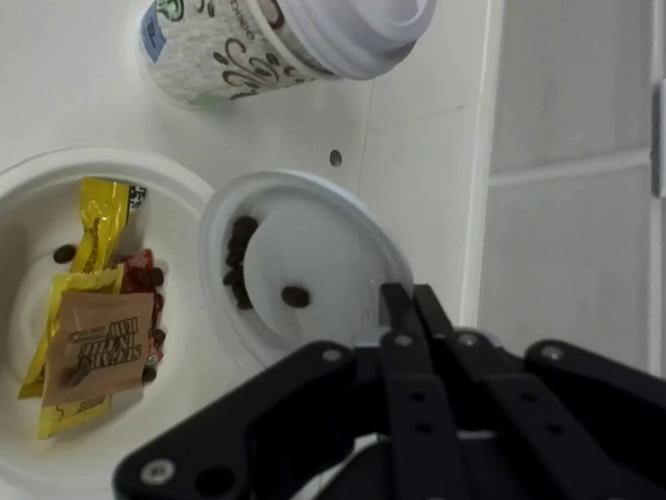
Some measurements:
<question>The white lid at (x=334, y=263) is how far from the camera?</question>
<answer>~0.189m.</answer>
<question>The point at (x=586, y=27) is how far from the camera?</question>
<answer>~0.338m.</answer>
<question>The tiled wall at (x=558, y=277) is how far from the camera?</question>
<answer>~0.314m.</answer>
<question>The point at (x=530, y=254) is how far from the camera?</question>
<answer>~0.329m.</answer>
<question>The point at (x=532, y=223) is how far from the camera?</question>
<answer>~0.332m.</answer>
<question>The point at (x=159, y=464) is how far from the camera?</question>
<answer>~0.085m.</answer>
